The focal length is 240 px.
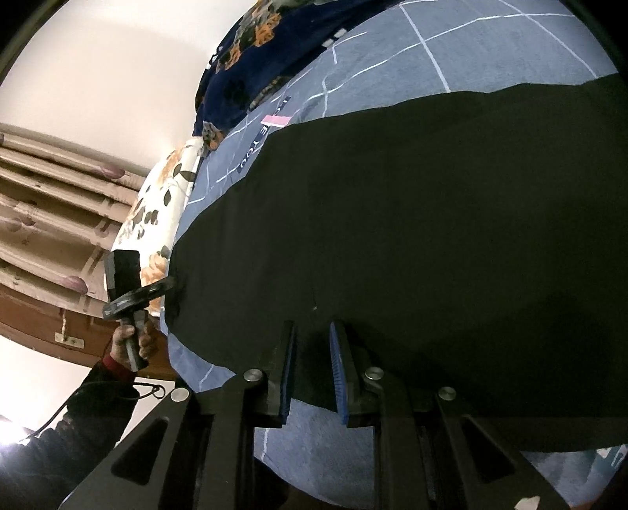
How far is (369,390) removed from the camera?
0.237ft

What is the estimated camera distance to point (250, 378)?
7.6 cm

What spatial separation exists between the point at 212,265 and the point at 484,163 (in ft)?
0.855

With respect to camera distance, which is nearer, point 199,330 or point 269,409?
point 269,409

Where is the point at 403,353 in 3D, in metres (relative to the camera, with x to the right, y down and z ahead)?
(0.042, 0.039, 0.101)

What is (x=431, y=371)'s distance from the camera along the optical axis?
0.088 meters

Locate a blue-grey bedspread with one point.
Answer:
(490, 51)

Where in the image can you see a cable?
(146,384)

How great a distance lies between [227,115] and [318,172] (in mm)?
423

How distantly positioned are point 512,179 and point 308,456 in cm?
17.5

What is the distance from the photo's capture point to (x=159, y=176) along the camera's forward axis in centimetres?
70.0

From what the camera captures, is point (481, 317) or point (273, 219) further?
point (273, 219)

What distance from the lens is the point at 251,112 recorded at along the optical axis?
40.3 centimetres

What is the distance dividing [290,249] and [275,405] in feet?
0.367

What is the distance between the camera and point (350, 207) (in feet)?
0.442

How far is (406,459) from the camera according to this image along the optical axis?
0.135ft

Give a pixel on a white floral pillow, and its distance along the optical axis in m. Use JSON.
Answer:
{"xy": [156, 212], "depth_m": 0.629}

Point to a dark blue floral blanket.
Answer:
[251, 59]

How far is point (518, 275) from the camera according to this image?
6.8 centimetres

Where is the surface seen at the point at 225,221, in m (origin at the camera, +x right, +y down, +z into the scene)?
(-0.096, -0.051, 0.252)
